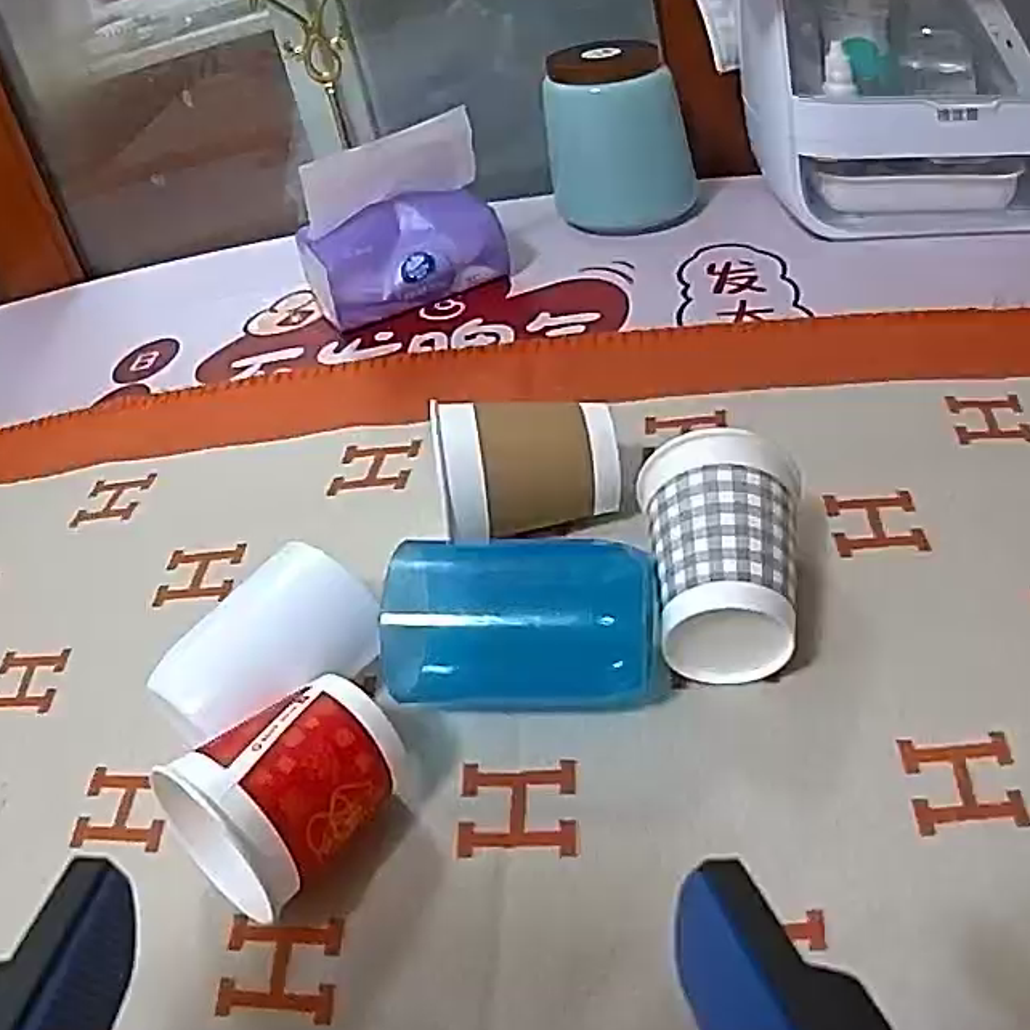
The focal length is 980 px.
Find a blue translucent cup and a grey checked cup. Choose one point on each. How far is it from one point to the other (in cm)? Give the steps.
Blue translucent cup: at (519, 623), depth: about 37.2 cm
Grey checked cup: at (719, 555), depth: about 35.8 cm
Gap in the image plane: about 8.0 cm
Depth gap = 37.2 - 35.8 = 1.4 cm
Total distance = sqrt(gap in the image plane^2 + depth gap^2) = sqrt(8.0^2 + 1.4^2) = 8.1 cm
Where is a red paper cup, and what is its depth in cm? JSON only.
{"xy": [291, 796], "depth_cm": 33.3}
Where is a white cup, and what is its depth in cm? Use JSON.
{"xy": [262, 636], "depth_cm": 39.8}
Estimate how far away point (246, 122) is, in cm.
81.9
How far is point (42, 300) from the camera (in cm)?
91.5
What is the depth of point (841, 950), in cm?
29.4
